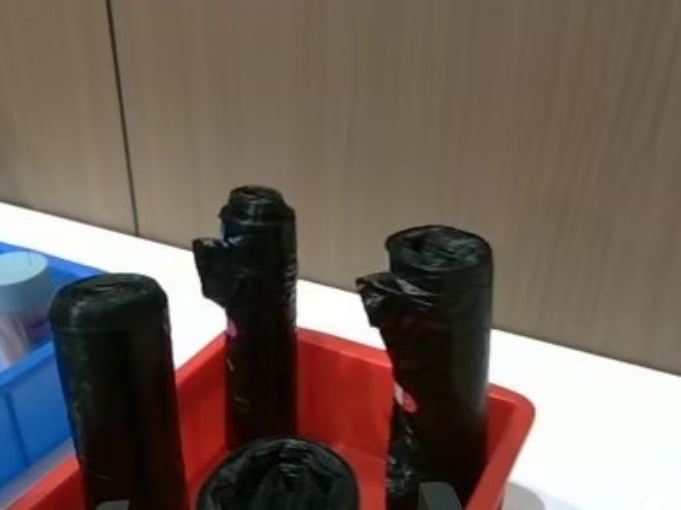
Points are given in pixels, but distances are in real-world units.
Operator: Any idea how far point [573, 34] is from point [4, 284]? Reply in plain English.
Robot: Approximately 39.4 centimetres.
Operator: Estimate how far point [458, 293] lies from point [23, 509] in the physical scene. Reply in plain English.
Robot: That's roughly 20.3 centimetres.
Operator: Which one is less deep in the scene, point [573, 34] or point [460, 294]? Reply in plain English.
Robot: Point [460, 294] is nearer.
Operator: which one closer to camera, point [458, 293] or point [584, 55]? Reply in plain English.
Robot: Point [458, 293] is nearer the lens.
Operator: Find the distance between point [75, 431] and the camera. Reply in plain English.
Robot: About 26.7 centimetres from the camera.
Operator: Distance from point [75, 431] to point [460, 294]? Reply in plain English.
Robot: 16.5 centimetres
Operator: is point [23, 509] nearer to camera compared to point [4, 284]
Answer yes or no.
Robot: yes
